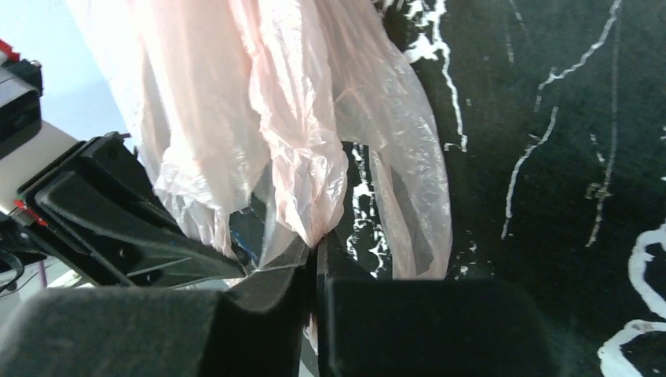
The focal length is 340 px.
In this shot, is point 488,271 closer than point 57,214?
Yes

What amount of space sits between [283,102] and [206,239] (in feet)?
0.43

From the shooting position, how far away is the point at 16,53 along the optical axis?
17.7 centimetres

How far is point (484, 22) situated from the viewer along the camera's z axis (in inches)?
4.83

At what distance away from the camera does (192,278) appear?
24.1 centimetres

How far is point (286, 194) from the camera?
0.429 feet

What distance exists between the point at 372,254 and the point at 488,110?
0.373ft

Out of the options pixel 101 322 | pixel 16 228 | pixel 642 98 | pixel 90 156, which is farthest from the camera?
pixel 16 228

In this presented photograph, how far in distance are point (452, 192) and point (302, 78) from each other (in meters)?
0.08

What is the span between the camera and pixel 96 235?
0.684 ft

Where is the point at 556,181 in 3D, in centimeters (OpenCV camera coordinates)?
(7.7, -0.4, 11.7)

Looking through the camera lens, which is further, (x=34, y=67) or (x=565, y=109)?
(x=34, y=67)

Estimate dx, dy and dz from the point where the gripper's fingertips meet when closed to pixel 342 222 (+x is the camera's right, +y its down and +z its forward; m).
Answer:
(0.014, 0.003, 0.080)

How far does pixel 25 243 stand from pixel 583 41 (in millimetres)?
342

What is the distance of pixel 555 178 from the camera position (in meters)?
0.12

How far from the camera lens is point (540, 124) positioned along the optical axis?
0.383ft

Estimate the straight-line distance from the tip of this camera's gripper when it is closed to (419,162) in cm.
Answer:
5.9

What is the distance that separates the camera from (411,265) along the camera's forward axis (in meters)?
0.18

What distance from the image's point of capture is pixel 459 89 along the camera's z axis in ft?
0.45

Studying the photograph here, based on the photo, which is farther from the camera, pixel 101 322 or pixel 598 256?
pixel 598 256

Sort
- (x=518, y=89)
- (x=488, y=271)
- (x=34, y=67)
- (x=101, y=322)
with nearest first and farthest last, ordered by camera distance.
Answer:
(x=101, y=322) < (x=518, y=89) < (x=488, y=271) < (x=34, y=67)

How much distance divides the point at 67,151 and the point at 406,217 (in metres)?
0.21

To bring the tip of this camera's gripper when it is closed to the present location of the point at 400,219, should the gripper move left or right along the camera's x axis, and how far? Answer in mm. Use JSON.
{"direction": "right", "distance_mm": 42}

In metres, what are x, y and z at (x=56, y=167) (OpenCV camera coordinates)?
(-0.165, -0.015, 0.201)

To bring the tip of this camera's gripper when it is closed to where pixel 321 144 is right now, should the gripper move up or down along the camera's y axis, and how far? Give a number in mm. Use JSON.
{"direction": "up", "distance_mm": 37}

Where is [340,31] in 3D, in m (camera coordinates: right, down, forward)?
(0.003, -0.075, 0.157)

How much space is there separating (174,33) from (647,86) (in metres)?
0.16
